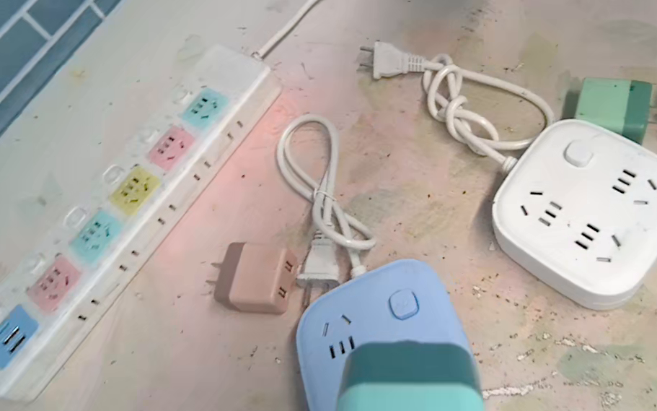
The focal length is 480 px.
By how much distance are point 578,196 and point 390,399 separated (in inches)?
9.72

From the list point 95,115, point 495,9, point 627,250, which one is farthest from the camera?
point 95,115

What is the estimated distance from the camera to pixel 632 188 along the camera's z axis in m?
0.267

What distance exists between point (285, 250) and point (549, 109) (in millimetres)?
214

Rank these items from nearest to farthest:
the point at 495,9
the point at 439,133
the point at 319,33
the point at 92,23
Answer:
1. the point at 439,133
2. the point at 495,9
3. the point at 319,33
4. the point at 92,23

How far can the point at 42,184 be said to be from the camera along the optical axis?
0.498m

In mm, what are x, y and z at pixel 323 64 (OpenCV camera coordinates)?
(-2, -119, 441)

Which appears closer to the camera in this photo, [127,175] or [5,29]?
[127,175]

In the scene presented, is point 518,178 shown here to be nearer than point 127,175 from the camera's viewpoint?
Yes

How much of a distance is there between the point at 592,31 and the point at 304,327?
0.306 m

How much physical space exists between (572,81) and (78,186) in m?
0.433

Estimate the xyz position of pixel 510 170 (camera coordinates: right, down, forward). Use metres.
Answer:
(0.125, -0.022, 0.313)

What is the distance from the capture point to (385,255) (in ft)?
1.111

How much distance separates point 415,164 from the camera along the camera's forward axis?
362mm

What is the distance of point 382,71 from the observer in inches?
15.82

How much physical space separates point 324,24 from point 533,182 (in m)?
0.265

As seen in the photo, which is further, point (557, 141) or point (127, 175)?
point (127, 175)

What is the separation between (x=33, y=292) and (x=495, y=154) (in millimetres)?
346

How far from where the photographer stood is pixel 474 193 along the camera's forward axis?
33.4cm

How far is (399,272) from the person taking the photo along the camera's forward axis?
29.8 cm

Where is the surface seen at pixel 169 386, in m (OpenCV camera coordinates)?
(-0.103, 0.113, 0.358)

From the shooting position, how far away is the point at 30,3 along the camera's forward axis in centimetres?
57.2

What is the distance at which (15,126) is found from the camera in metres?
0.552
